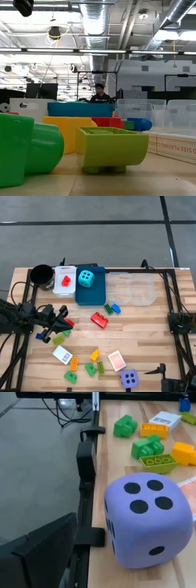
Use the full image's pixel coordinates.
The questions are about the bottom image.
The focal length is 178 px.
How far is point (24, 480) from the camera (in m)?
1.538
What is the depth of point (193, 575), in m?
0.200
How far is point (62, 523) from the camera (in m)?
0.089
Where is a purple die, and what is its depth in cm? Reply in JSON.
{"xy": [147, 518], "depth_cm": 15.7}
